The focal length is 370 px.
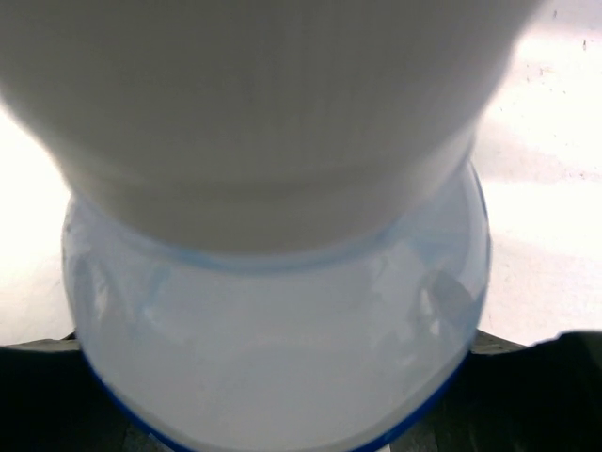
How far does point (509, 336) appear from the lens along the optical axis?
21.4 centimetres

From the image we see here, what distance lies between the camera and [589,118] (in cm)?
27.0

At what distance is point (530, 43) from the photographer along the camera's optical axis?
0.293 meters

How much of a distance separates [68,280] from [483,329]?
0.249 meters

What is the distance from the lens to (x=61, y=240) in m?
0.226

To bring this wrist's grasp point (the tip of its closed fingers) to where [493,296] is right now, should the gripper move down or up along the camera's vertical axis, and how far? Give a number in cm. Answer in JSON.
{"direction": "down", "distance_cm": 2.5}

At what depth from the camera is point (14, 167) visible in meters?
0.239

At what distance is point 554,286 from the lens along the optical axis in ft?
0.739

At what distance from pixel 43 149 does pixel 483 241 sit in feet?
0.984

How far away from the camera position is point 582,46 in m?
0.294

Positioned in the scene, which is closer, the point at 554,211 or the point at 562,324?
the point at 562,324

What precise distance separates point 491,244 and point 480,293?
3.3cm

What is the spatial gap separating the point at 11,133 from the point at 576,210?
0.383m

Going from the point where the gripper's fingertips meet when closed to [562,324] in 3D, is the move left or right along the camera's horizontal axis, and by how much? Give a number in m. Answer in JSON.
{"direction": "right", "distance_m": 0.156}

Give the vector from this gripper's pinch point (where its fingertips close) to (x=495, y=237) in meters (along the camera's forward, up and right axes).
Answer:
(0.086, 0.010, 0.124)

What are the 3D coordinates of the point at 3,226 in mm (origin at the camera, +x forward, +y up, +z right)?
(225, -1, -188)

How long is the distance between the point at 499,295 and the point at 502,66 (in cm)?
18.0

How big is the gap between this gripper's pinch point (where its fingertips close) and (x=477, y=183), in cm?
16.6

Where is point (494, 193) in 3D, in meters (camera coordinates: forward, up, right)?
(0.246, 0.020, 0.124)

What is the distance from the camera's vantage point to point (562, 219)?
24.1 centimetres

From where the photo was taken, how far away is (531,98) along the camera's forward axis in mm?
274

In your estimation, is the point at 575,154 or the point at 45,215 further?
the point at 575,154

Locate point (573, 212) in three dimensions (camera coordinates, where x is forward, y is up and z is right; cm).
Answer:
(24.3, 0.8, 17.6)

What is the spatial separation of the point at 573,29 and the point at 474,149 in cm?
15.3

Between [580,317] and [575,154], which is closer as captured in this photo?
[580,317]
